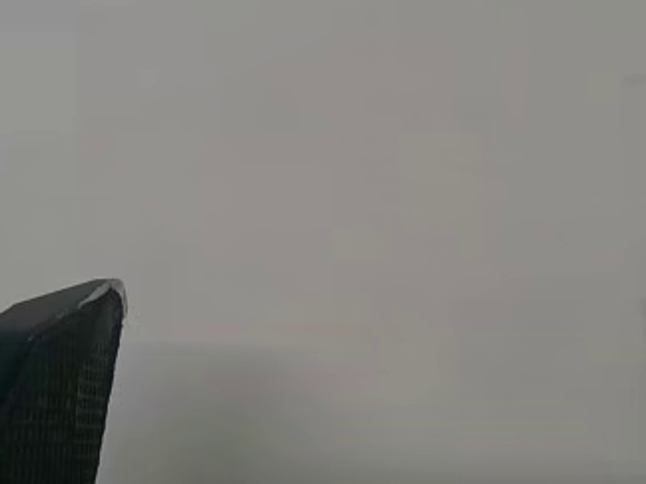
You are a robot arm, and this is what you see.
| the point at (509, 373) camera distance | 10.4cm. |
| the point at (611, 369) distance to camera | 10.3cm. |
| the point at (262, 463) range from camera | 10.0cm. |
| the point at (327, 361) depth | 11.0cm. |
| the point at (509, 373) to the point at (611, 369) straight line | 1.3cm. |
